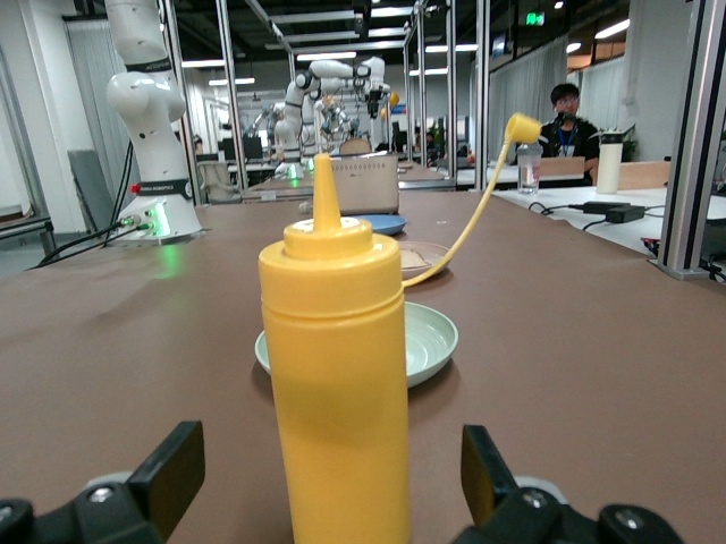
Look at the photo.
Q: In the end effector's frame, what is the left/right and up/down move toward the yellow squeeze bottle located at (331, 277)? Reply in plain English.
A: Lining up the fingers on the yellow squeeze bottle means moving them 2 mm left and 58 mm up.
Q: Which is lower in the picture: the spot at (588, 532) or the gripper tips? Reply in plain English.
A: In the picture, the spot at (588, 532) appears lower than the gripper tips.
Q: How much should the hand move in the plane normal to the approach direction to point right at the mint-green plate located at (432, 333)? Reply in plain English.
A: The sideways and vertical offset from the gripper's axis to the mint-green plate located at (432, 333) is 82 mm right and 35 mm down.
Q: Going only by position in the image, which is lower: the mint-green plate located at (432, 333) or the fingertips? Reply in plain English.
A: The fingertips are lower in the image.
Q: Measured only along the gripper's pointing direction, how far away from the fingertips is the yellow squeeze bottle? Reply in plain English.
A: Moving straight along its axis, the tool tip reaches the level of the yellow squeeze bottle after 5 mm.
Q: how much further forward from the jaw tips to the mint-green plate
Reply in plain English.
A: The approach depth from the fingertips to the mint-green plate is about 287 mm.
